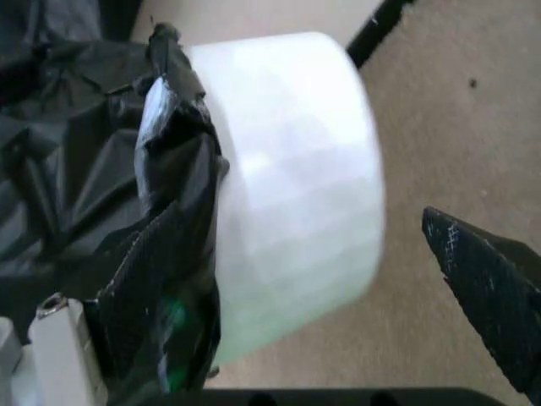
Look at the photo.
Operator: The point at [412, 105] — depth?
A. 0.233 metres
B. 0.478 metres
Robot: B
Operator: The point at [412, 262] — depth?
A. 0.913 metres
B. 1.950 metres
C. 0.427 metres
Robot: C
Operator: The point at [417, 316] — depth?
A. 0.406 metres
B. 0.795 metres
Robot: A
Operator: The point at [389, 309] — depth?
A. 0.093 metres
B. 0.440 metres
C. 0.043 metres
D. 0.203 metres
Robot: B
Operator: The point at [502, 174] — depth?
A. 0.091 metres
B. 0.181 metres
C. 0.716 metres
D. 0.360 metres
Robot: D
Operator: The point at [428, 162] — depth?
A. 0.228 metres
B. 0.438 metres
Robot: B
